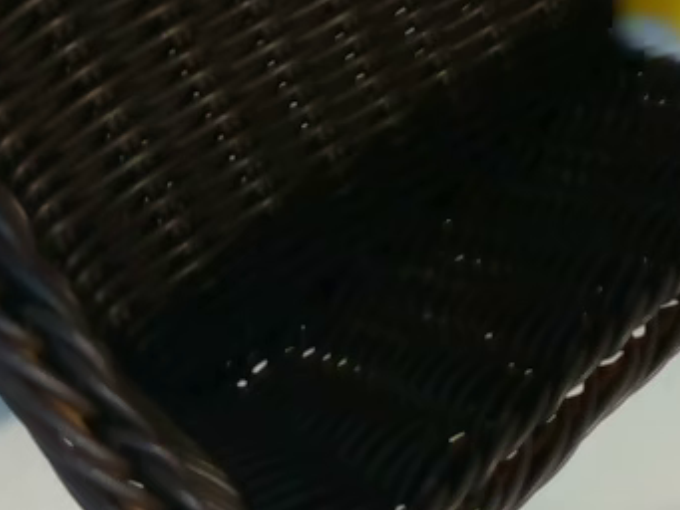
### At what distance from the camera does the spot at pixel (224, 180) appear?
The z-distance from the camera to the spot at pixel (224, 180) is 16.5 centimeters.

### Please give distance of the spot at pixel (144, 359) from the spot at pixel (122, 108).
From the spot at pixel (144, 359) to the spot at pixel (122, 108) it is 3.8 centimeters.

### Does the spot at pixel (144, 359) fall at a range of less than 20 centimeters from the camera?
yep

